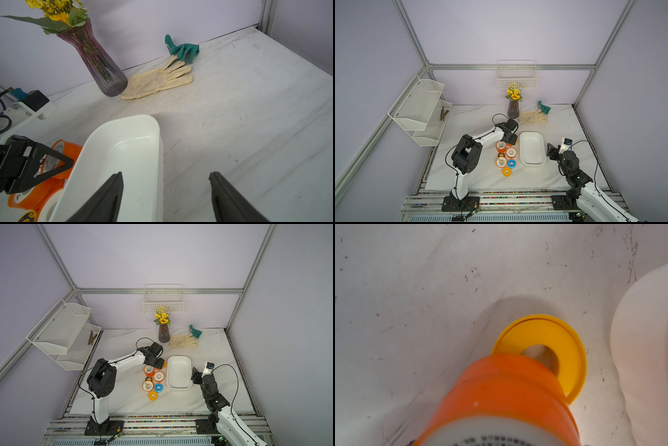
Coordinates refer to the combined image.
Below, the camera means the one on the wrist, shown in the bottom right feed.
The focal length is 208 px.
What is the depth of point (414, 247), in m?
0.129
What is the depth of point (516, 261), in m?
0.132
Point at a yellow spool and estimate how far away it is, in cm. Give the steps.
Pixel: (539, 338)
Opposite edges: (508, 326), (585, 375)
Span in the image = sqrt((585 - 508)^2 + (375 - 326)^2) = 91 px
Physical span ≈ 5.3 cm
Depth = focal length * physical span / span in the image = 208 * 5.3 / 91 = 12.1 cm
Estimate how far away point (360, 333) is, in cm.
13.1
